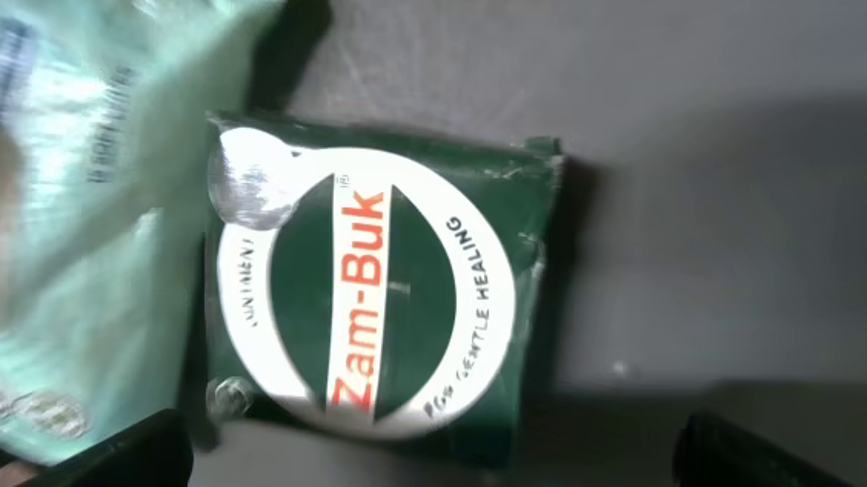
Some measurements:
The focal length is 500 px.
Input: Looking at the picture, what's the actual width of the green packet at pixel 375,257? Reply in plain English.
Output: Close to 6.1 centimeters.
